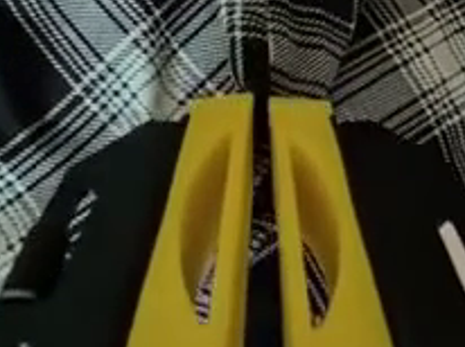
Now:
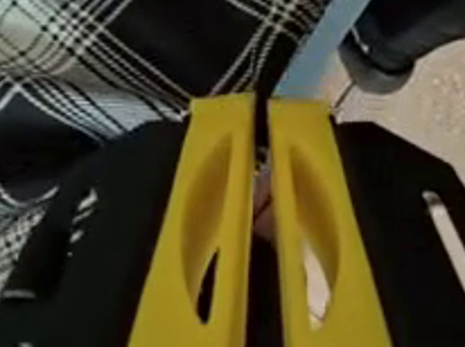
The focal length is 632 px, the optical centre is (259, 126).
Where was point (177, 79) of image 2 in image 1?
hidden
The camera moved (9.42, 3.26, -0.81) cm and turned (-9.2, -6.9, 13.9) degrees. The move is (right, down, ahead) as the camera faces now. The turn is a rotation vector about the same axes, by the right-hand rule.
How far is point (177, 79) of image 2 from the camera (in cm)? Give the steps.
Match in image 1: hidden, so can't triangulate
Depth by eye ≈ 26.0 cm
